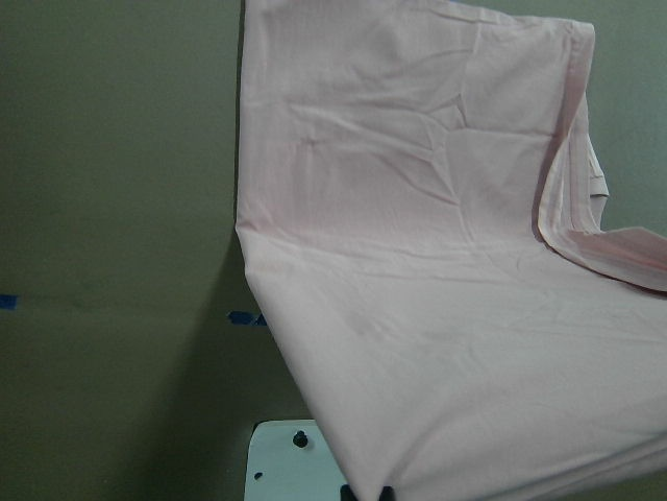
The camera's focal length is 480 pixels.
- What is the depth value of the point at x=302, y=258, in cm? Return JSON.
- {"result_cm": 36.7}
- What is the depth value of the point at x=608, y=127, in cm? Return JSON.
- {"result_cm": 47.9}
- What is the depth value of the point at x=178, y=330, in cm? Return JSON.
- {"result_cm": 36.9}
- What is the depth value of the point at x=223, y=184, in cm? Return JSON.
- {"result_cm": 37.3}
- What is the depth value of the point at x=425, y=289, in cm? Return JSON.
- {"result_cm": 36.1}
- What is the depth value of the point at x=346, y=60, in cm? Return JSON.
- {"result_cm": 39.6}
